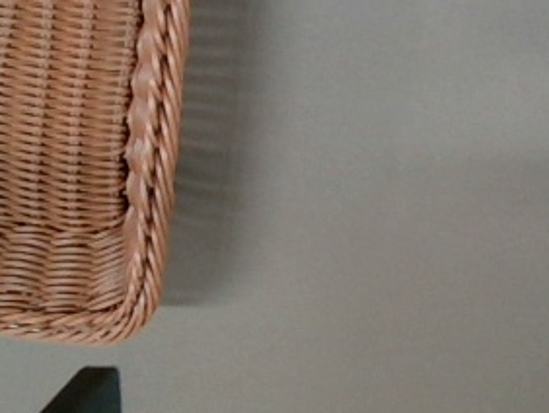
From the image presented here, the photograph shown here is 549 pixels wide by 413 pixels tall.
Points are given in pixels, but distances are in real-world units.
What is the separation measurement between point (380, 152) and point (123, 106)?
14.1cm

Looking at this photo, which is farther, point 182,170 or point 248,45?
point 182,170

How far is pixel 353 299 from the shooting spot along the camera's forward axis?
44.4cm

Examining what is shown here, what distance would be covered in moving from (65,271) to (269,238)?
0.109 m

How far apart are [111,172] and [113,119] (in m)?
0.030

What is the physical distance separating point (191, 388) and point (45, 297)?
0.110 metres

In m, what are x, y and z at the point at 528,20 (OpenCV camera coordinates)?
(0.134, -0.098, 0.380)

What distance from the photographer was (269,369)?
0.466m

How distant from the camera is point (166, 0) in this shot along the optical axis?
340 mm

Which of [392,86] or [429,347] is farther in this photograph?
[429,347]

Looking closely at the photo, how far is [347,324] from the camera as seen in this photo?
45.0 cm

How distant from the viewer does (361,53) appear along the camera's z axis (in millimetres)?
398

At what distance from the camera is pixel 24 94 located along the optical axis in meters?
0.425

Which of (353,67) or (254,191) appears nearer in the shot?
(353,67)

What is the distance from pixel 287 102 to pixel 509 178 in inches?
5.13

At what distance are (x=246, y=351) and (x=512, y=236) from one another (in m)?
0.171

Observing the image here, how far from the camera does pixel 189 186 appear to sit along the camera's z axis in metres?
0.436

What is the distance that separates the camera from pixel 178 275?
45.4cm

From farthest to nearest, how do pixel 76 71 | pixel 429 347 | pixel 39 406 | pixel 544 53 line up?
pixel 39 406 → pixel 429 347 → pixel 76 71 → pixel 544 53

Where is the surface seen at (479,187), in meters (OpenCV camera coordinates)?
(0.115, -0.010, 0.413)

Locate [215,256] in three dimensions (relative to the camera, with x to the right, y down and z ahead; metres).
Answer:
(-0.033, 0.028, 0.447)

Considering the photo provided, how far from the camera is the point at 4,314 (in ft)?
1.335

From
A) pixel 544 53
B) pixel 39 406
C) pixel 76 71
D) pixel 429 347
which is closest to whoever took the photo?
pixel 544 53
